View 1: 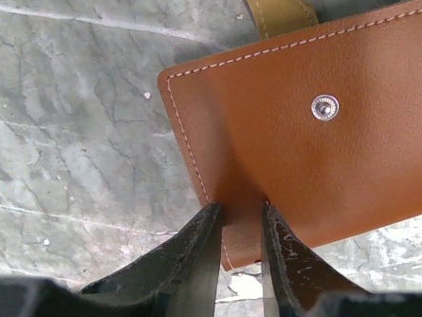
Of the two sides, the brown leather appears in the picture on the right.
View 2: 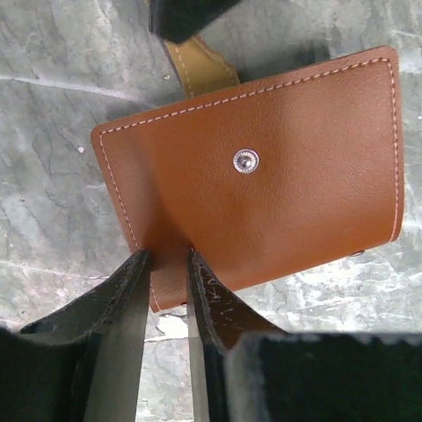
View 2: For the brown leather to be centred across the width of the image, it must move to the left.
